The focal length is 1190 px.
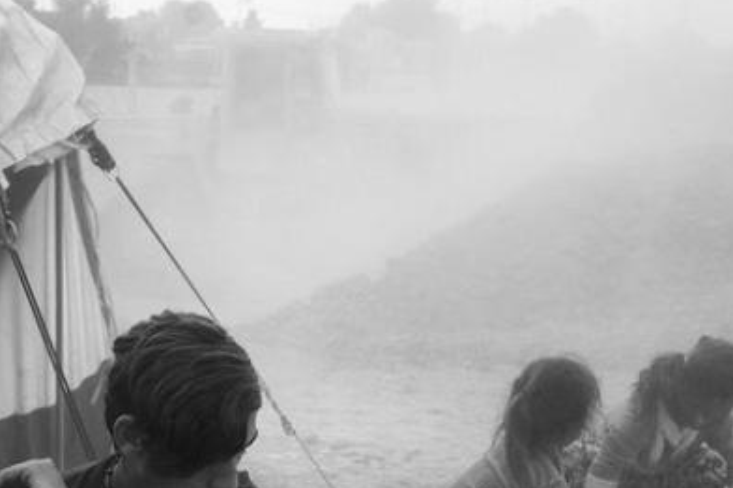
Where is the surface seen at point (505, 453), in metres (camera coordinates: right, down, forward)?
(0.47, 0.71, 3.99)

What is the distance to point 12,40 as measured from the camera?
525 cm

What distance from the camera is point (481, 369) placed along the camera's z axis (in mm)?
10318

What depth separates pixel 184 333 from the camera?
212cm

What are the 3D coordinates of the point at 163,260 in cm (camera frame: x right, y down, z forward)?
(-295, 24, 1712)

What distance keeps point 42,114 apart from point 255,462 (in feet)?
8.98

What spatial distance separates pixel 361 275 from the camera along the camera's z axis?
13.6m

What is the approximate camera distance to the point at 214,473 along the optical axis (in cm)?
207

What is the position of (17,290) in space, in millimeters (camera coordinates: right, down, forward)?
(-1716, 227, 5753)

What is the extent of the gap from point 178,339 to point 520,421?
2034 millimetres

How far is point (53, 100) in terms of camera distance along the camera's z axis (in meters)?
5.45

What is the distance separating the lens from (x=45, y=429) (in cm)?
591

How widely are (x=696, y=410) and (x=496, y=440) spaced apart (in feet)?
2.97

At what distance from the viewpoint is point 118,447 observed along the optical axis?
2124 mm

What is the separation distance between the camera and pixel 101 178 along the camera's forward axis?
19728mm
